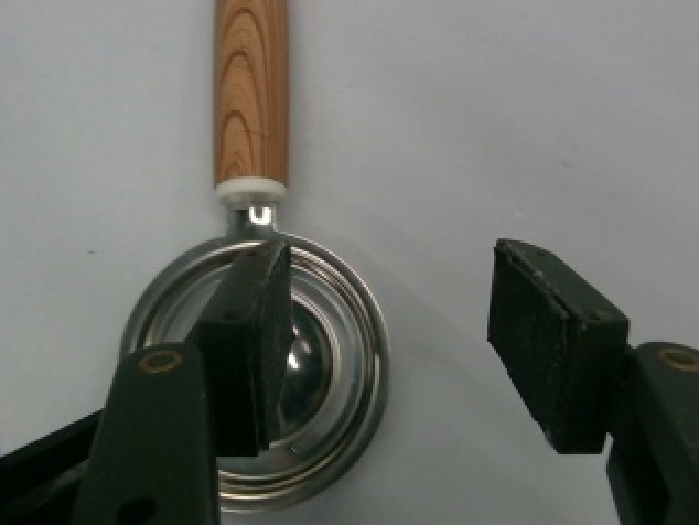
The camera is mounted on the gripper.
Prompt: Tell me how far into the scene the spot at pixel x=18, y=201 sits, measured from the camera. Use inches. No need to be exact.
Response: 6

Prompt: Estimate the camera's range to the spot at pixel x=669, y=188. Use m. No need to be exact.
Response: 0.15

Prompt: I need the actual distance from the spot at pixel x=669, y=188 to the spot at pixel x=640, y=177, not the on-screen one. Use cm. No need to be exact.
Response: 1

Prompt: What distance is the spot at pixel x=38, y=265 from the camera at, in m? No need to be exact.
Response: 0.15

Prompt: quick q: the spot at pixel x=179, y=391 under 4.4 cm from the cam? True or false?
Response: false

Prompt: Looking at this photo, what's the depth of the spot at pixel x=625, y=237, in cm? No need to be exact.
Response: 14

